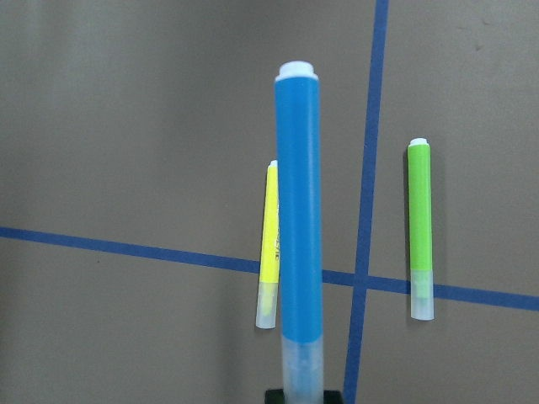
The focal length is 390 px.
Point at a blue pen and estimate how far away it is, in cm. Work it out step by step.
Position in the image: (299, 219)
Edges: (279, 233), (320, 232)
Apparent size = √((320 - 279)² + (233 - 232)²) = 41 px
Physical size ≈ 1.4 cm
Depth = focal length × physical size / apparent size = 390 × 1.4 / 41 = 13.3 cm
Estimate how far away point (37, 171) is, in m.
0.370
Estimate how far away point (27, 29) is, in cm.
39.0
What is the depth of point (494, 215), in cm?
28.0
